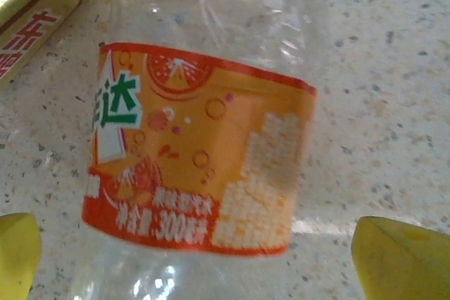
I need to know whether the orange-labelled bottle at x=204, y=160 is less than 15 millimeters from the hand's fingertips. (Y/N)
N.
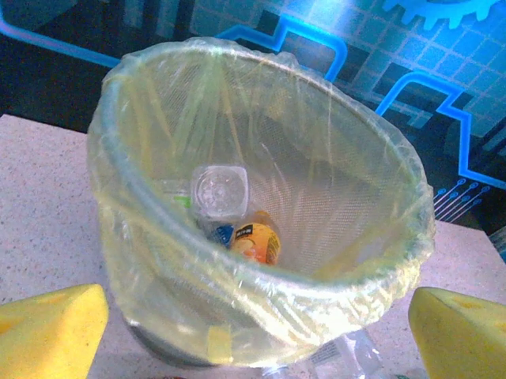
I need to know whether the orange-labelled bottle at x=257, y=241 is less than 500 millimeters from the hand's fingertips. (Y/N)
Y.
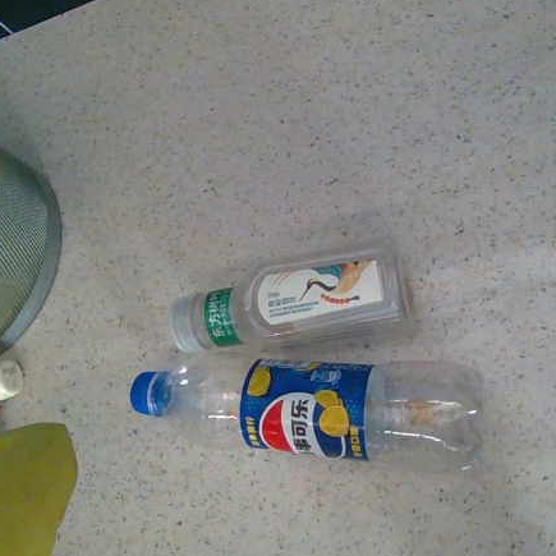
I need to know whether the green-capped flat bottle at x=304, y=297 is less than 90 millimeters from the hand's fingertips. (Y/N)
N.
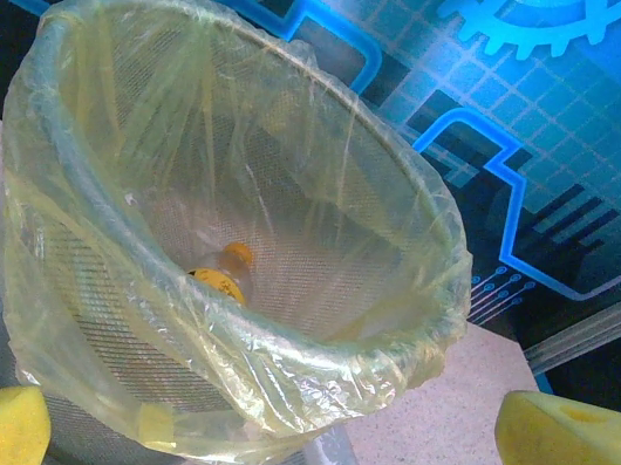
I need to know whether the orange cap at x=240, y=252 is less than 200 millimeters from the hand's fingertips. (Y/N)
N.
